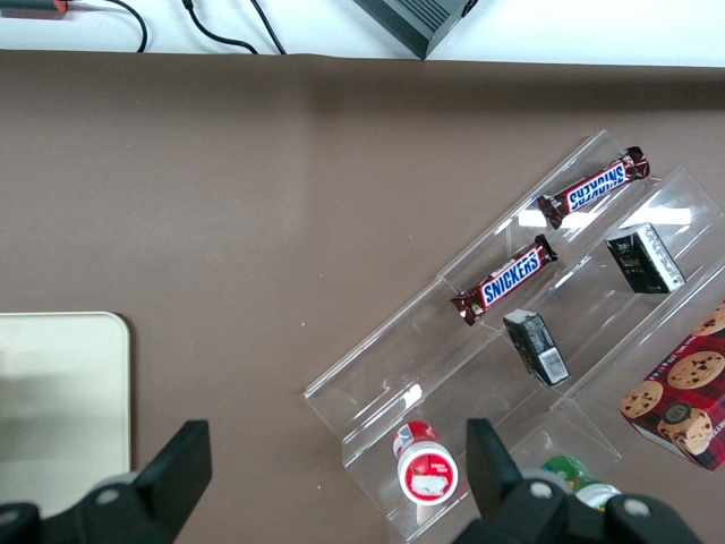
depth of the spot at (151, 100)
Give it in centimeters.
59.6 centimeters
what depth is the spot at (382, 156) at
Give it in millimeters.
607 millimeters
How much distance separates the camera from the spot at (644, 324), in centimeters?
46.9 centimeters
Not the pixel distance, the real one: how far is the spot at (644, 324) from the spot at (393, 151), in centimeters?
36.0 centimeters
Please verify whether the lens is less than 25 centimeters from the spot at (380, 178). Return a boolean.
false
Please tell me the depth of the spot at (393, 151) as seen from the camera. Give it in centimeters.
60.8 centimeters
